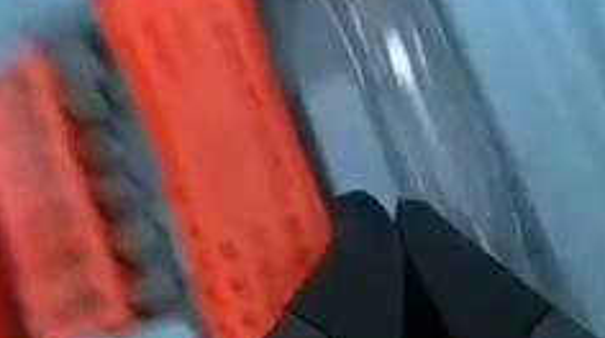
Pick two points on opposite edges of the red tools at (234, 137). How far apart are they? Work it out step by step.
Actual size ≈ 2.0 cm
Edges: (159, 162), (293, 118)
Size in pixels = √((293 - 159)² + (162 - 118)²) = 141 px
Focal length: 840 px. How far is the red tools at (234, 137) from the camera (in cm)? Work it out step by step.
Distance from the camera = focal length · actual size / size in pixels = 840 · 2.0 / 141 = 11.9 cm
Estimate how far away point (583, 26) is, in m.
0.114
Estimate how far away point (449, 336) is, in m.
0.073
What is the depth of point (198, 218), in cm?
11.7
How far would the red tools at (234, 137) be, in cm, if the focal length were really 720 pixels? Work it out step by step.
Distance from the camera = focal length · actual size / size in pixels = 720 · 2.0 / 141 = 10.2 cm
